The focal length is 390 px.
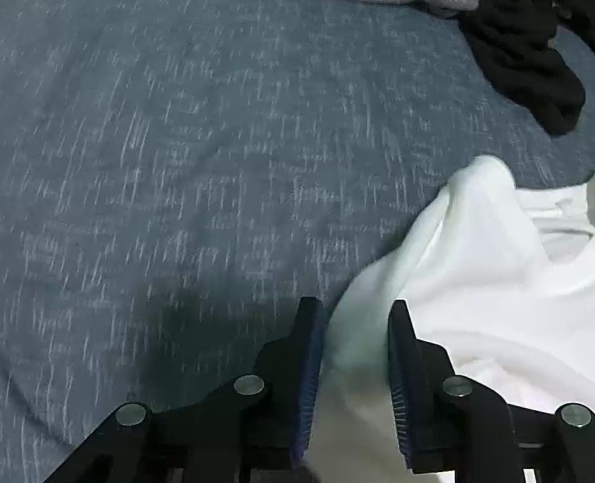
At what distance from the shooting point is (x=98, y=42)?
0.206 metres

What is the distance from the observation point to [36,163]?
6.62 inches

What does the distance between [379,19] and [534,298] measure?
0.792ft

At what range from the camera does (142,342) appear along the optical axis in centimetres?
15.2

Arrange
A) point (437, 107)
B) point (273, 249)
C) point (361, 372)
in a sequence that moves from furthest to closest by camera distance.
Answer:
1. point (437, 107)
2. point (273, 249)
3. point (361, 372)

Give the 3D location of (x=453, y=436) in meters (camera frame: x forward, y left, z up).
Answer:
(0.068, -0.030, -0.040)

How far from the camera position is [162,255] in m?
0.168

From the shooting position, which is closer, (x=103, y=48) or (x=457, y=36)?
(x=103, y=48)

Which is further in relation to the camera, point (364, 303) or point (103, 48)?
point (103, 48)

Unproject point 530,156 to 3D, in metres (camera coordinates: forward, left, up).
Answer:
(0.252, -0.172, 0.061)

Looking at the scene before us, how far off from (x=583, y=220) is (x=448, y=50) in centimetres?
17.8

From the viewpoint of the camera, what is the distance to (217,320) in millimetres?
164

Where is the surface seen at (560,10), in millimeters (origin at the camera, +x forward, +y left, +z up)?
(385, -357, 317)

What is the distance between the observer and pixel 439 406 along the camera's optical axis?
0.075 metres

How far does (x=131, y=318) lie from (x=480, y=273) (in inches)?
6.10

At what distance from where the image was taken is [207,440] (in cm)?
6.6

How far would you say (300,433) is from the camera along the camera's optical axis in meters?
0.074

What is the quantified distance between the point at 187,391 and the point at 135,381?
0.022 metres

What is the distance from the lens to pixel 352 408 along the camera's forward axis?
14.0 cm

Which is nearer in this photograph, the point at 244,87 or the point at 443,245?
the point at 443,245

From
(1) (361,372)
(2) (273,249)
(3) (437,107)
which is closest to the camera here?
(1) (361,372)

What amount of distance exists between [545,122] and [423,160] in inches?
5.92

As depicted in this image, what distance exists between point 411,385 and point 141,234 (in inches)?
5.26
